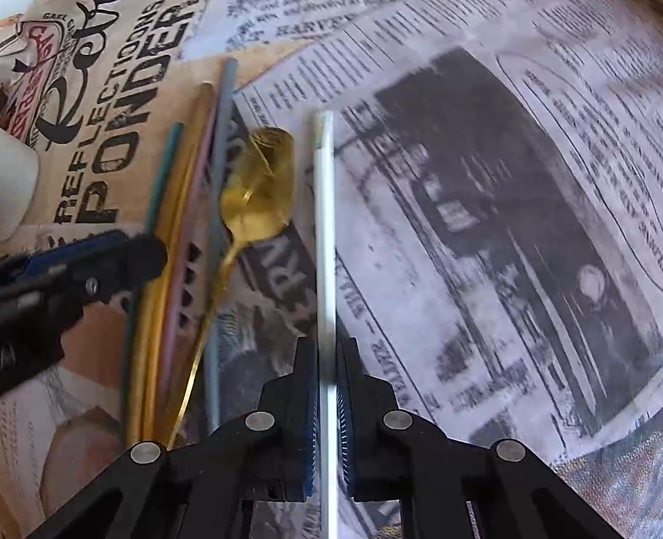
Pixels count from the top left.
<question>So how far away from us is the surface at (519, 414) in this picture? Tell me briefly.</question>
<answer>Looks like 11.0 cm.</answer>
<question>What's the range from the camera to the surface at (590, 327)? Tell me briefly.</question>
<answer>Roughly 10.9 cm from the viewpoint.</answer>
<question>What is the distance between the camera and the surface at (467, 226)? Tell me briefly.</question>
<answer>Somewhere near 12.8 cm.</answer>
<question>Which is farther away in this picture, the surface at (180, 88) or the surface at (36, 138)? Answer in a sentence.</question>
<answer>My answer is the surface at (36, 138).</answer>
<question>Please give distance of the surface at (308, 176) from the surface at (467, 226). Tell me briefly.</question>
<answer>Roughly 6.7 cm in a straight line.</answer>
<question>What's the distance between the surface at (180, 88) and the surface at (526, 233)? Tell me briefly.</question>
<answer>Approximately 19.7 cm.</answer>
